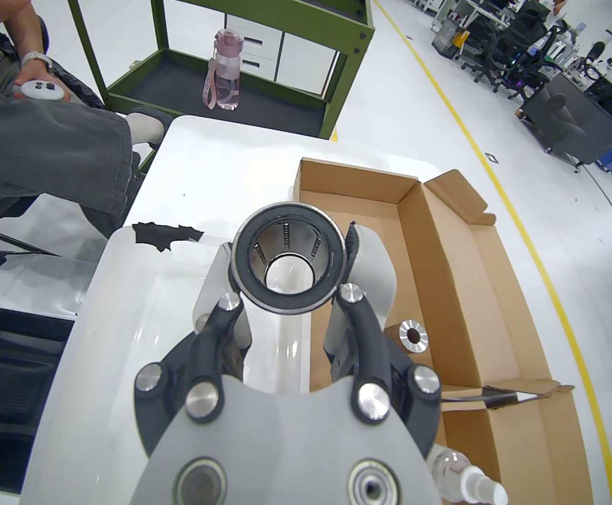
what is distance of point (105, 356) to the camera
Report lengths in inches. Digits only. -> 9.1
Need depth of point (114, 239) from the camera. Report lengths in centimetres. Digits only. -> 21.2
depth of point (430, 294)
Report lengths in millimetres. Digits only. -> 334
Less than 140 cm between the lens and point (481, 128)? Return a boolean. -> false
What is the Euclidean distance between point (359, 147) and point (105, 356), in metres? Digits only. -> 0.552
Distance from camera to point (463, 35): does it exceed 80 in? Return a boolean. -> true
